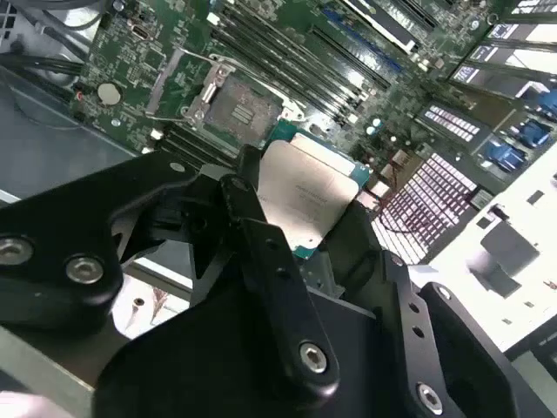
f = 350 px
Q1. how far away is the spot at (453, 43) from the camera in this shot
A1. 31.2 cm

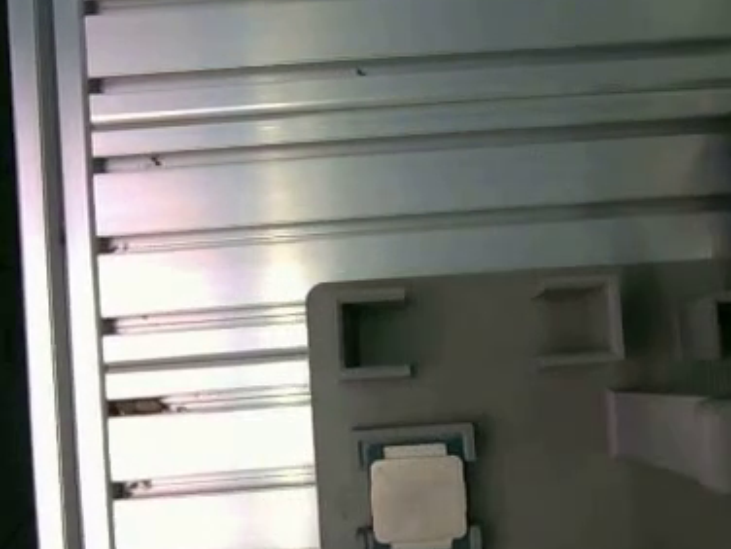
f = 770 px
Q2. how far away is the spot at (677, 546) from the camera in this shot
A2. 34.9 cm

